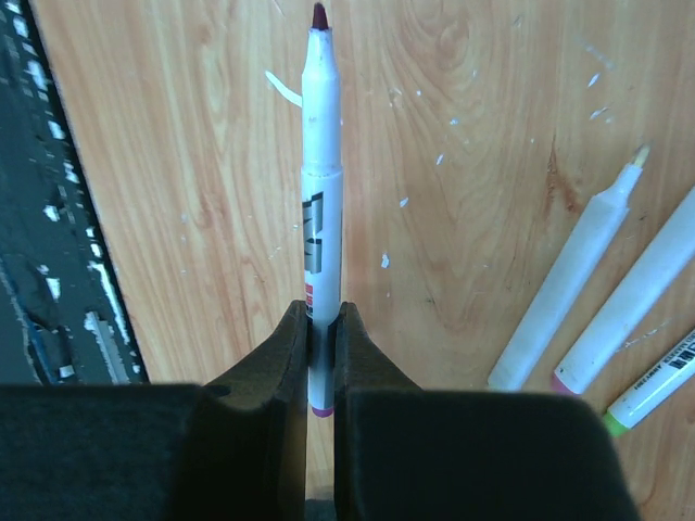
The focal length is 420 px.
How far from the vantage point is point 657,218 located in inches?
5.79

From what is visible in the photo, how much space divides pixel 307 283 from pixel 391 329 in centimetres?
8.6

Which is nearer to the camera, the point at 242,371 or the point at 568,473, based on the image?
the point at 568,473

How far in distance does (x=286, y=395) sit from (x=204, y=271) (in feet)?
0.46

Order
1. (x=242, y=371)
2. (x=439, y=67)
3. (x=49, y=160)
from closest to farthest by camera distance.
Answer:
1. (x=242, y=371)
2. (x=439, y=67)
3. (x=49, y=160)

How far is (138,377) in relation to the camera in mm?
237

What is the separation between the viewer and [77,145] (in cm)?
19.0

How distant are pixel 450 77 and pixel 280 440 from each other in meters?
0.13

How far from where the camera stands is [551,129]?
0.14 meters

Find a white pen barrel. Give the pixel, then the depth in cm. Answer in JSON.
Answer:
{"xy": [321, 185], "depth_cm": 9.4}

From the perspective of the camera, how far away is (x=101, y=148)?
18.8cm

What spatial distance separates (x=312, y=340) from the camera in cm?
12.1

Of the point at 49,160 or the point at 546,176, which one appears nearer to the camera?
the point at 546,176

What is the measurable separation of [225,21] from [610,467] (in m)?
0.17

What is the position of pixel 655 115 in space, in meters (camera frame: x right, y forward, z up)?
(0.101, 0.136, 0.046)

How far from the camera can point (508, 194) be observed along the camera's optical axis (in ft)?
0.51

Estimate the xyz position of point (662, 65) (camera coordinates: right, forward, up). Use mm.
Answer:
(100, 131, 60)

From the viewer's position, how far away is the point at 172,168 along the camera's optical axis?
18.3 centimetres
